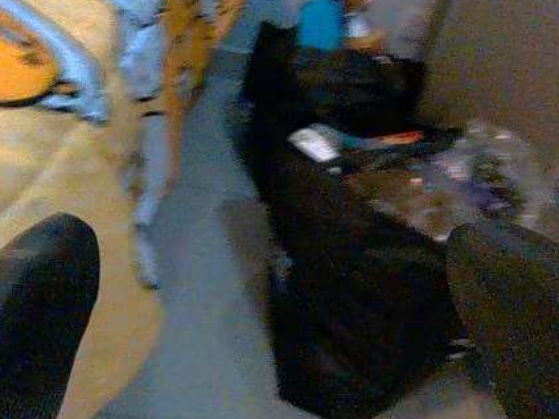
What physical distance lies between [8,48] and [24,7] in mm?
55

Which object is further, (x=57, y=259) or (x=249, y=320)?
(x=249, y=320)

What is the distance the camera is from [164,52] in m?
0.577

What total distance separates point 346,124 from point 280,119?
0.137 metres

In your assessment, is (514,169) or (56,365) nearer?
(56,365)

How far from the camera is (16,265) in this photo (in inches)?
2.91

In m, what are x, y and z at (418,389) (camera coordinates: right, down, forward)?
(0.225, 0.294, 0.912)

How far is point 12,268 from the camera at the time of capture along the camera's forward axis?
0.239 ft

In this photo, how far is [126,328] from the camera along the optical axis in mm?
407

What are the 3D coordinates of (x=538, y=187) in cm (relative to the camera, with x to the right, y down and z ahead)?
(34.3, -3.0, 74.6)

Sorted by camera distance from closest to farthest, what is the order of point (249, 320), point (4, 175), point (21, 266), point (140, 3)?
point (21, 266) → point (4, 175) → point (140, 3) → point (249, 320)

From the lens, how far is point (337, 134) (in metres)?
0.916

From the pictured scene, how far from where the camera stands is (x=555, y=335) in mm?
77

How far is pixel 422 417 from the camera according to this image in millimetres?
880

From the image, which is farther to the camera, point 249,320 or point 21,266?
point 249,320

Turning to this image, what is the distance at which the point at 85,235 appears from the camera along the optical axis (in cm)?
9.6

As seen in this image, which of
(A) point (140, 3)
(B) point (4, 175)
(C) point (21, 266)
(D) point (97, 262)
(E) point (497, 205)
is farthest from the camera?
(E) point (497, 205)

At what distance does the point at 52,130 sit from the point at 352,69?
2.692ft

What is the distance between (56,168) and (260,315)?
2.210 feet

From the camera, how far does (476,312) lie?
0.098 m

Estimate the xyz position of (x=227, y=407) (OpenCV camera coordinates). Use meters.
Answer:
(-0.082, 0.307, 0.838)

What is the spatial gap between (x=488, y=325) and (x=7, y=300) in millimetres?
76
